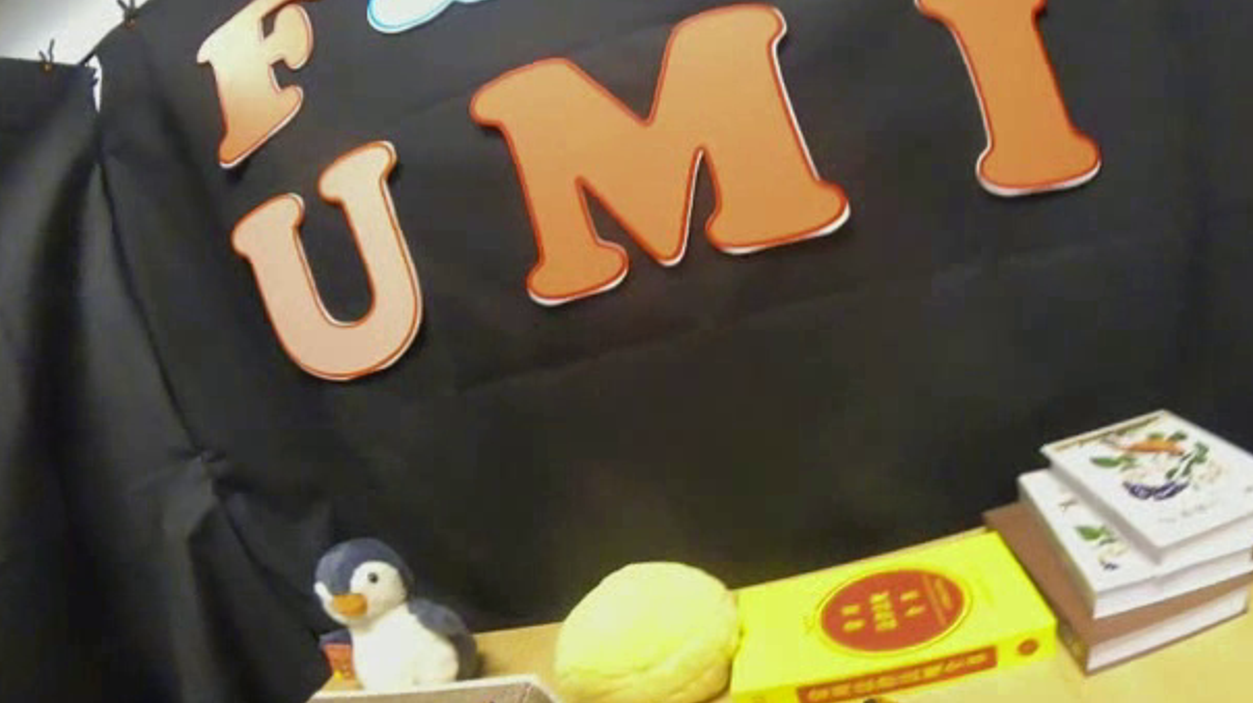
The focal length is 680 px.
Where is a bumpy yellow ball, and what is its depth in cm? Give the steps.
Position in the image: (652, 627)
Endpoints: (557, 639), (737, 639)
Size in pixels = 737 - 557 = 180 px
Actual size ~ 15.3 cm
Distance from the camera = focal length * actual size / size in pixels = 680 * 15.3 / 180 = 57.8 cm
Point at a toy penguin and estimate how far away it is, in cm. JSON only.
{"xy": [411, 637], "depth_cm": 63.0}
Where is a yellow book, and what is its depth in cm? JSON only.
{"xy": [920, 616], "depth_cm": 54.4}
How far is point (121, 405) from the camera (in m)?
0.84
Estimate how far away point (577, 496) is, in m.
0.85
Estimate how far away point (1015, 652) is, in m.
0.48
